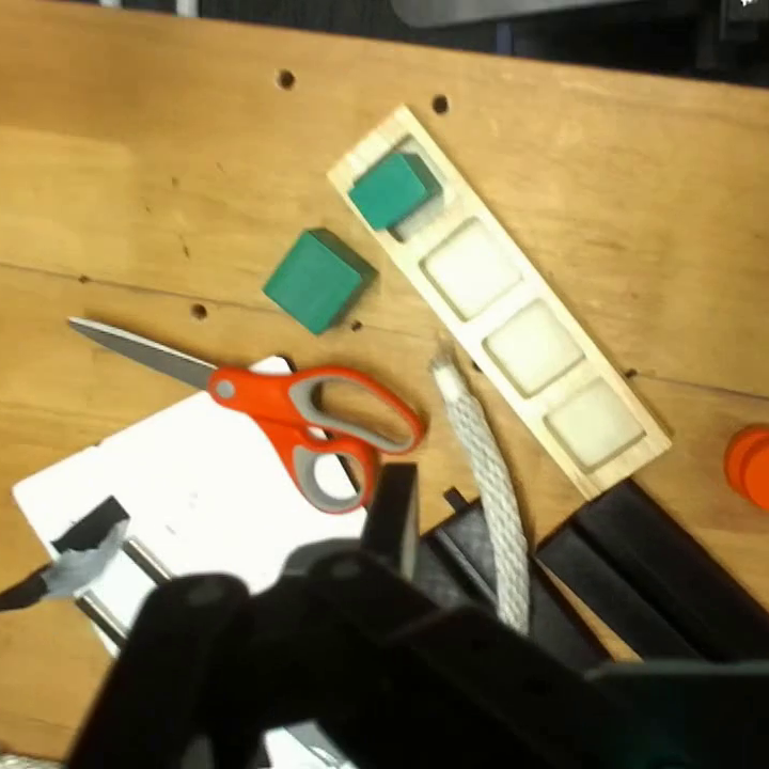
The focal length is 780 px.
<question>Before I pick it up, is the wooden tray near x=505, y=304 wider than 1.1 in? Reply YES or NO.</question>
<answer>YES.</answer>
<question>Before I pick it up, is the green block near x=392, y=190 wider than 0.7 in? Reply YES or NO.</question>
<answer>YES.</answer>
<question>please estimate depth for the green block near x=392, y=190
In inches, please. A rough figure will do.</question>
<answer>15 in.</answer>
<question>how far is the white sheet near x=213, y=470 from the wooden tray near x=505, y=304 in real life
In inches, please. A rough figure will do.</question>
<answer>8 in.</answer>
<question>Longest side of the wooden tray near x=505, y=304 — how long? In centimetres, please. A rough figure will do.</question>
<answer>22 cm.</answer>
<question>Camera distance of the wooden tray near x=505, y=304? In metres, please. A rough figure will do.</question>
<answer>0.40 m.</answer>
